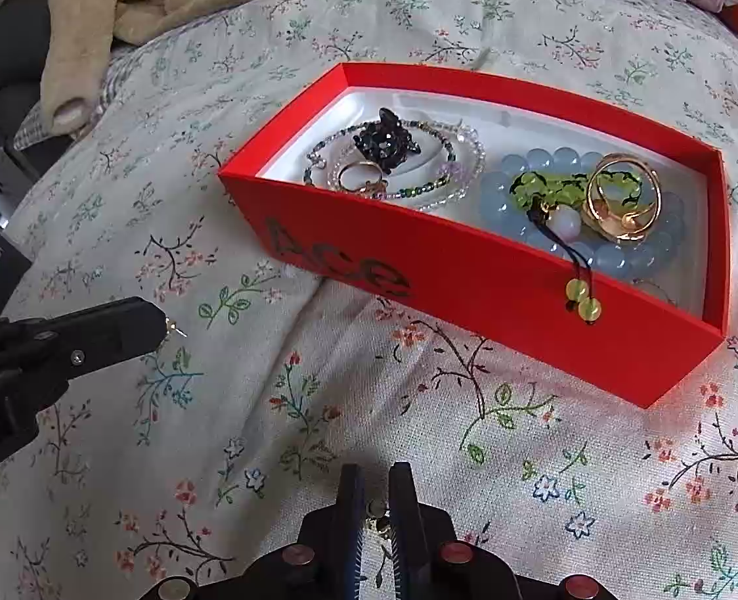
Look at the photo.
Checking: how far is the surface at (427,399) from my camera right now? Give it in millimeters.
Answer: Its depth is about 131 millimeters.
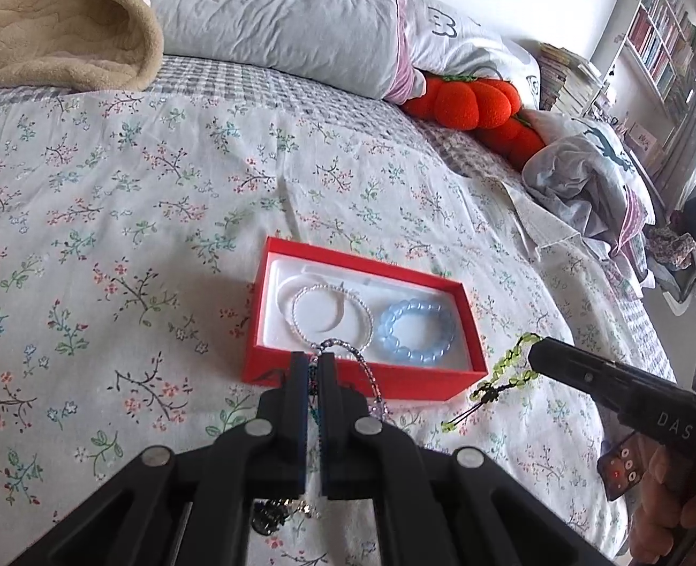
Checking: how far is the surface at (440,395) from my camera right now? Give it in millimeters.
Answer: Its depth is about 255 millimeters.
